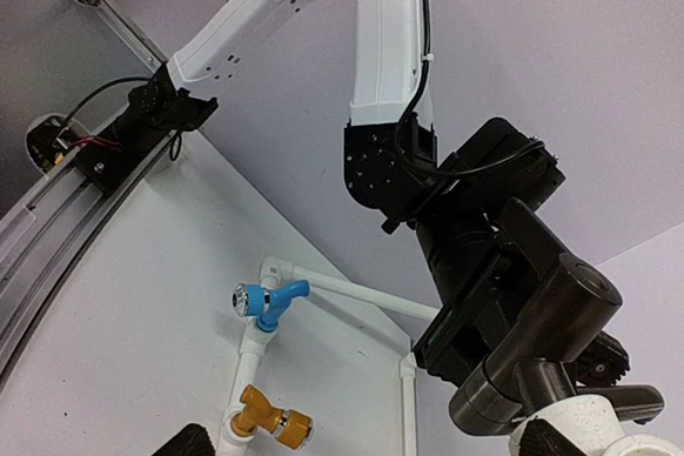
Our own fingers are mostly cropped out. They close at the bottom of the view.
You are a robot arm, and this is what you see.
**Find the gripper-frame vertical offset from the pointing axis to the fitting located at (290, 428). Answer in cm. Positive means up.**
-23.5

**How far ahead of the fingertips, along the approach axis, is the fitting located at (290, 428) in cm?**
18.1

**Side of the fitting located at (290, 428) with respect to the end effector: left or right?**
left

